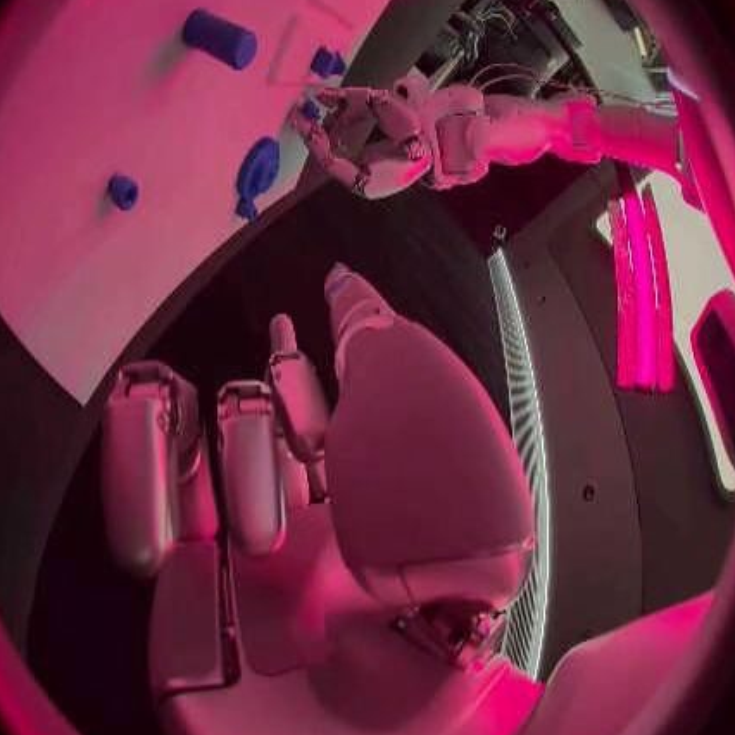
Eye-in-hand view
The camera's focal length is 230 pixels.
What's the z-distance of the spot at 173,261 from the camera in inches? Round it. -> about 6 in
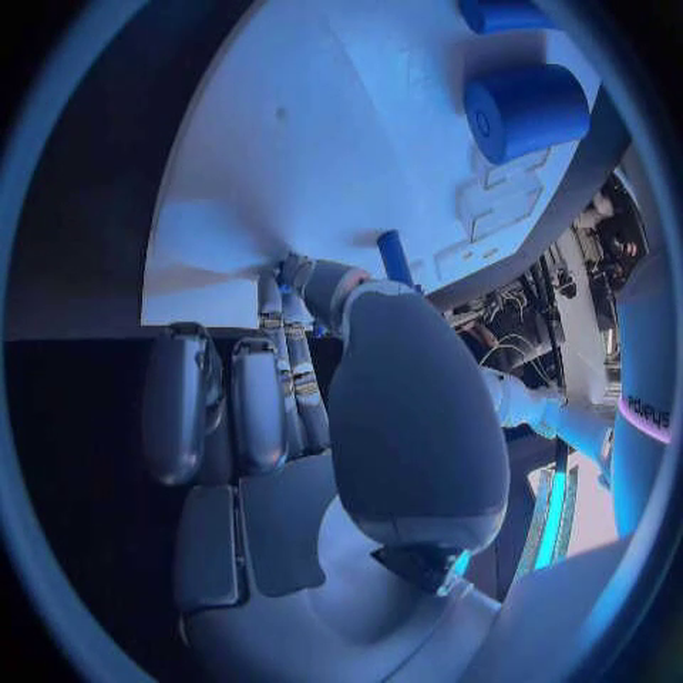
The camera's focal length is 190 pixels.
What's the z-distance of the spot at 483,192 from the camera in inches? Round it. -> about 4 in
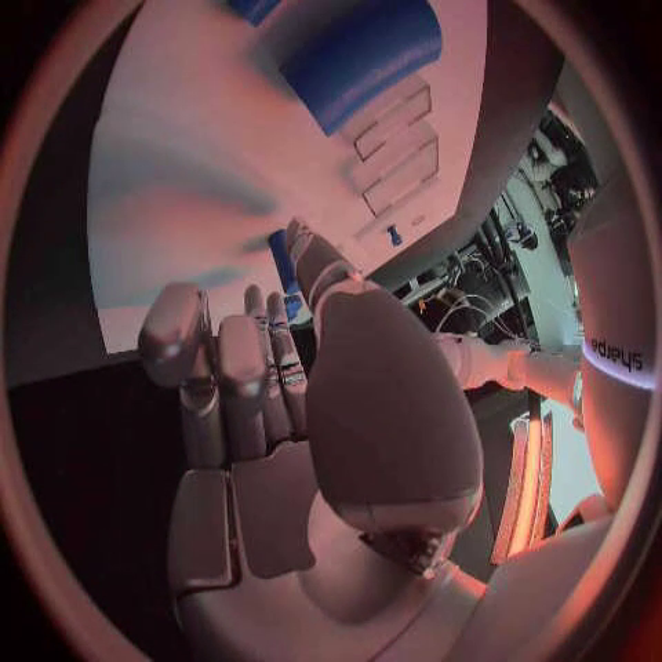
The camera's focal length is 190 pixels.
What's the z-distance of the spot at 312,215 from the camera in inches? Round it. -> about 6 in
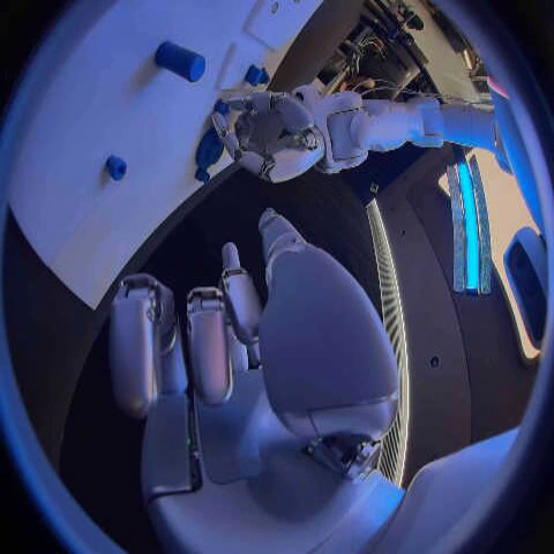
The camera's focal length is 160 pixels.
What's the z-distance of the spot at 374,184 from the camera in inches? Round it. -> about 92 in
